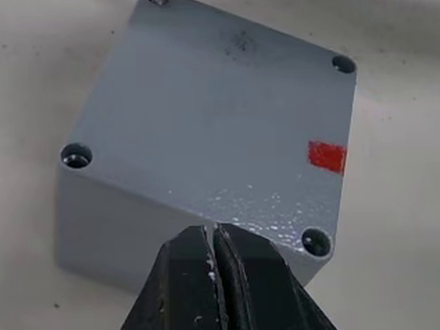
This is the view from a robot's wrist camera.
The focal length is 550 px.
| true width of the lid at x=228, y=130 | 69 millimeters |
